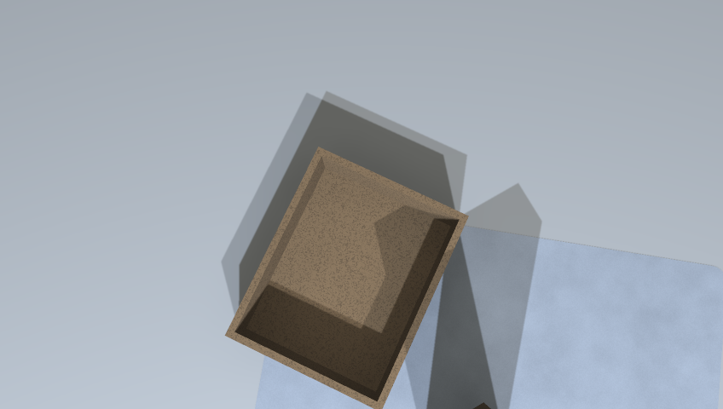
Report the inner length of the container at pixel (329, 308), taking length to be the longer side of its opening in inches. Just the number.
4.9
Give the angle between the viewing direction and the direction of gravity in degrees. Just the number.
9
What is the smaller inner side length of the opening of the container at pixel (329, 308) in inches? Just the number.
3.9
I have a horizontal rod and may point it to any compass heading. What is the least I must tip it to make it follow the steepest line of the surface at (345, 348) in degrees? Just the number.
0
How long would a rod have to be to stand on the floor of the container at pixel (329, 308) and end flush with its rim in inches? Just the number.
1.5
